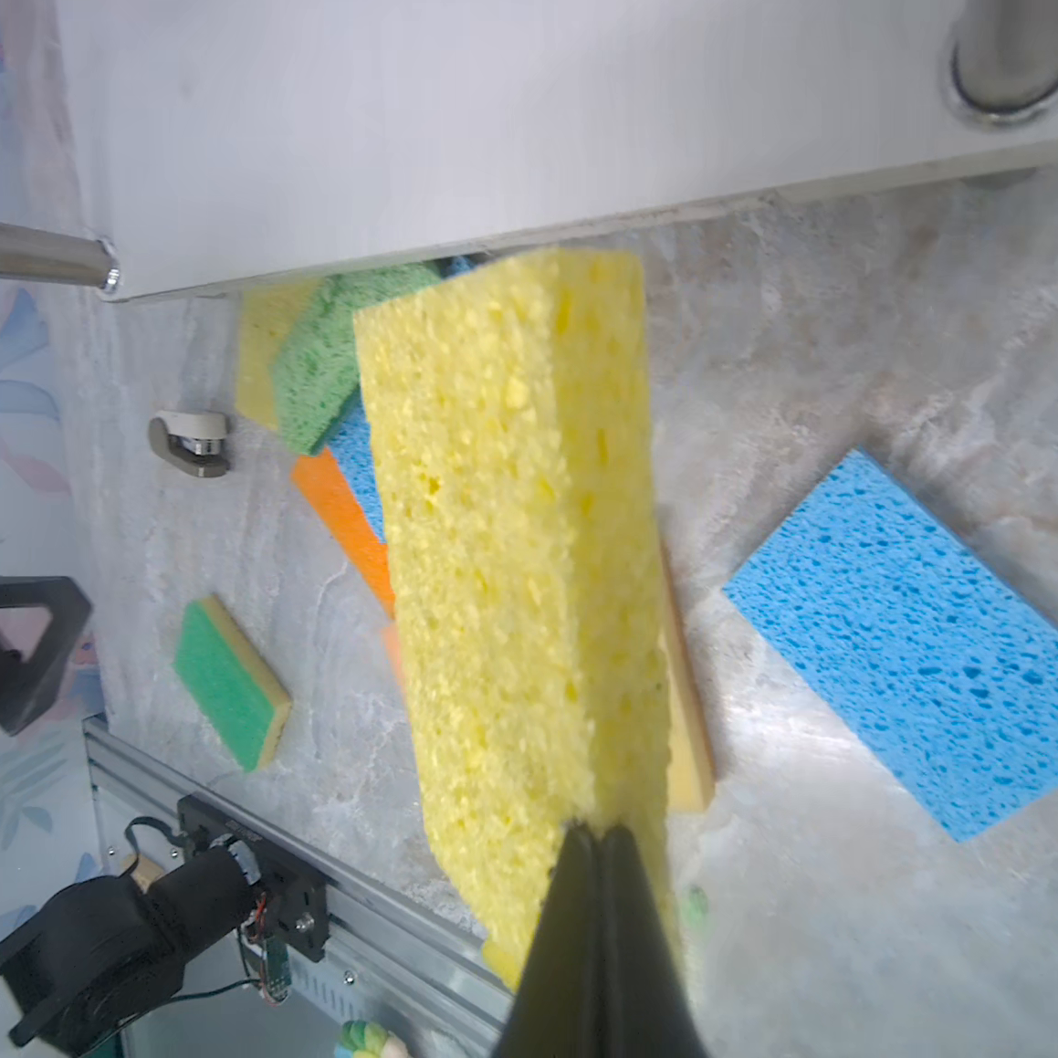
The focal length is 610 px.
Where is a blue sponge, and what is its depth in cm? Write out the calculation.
Pixel: (947, 672)
Opposite edges: (855, 733), (1004, 585)
Size in the image = sqrt((1004 - 855)**2 + (733 - 585)**2) = 210 px
Actual size ~ 7.3 cm
Distance from the camera = focal length * actual size / size in the image = 610 * 7.3 / 210 = 21.2 cm
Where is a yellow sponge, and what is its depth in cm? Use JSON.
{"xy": [502, 363], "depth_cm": 8.5}
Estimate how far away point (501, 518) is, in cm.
9.3
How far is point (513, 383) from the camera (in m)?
0.08
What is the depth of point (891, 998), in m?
0.26
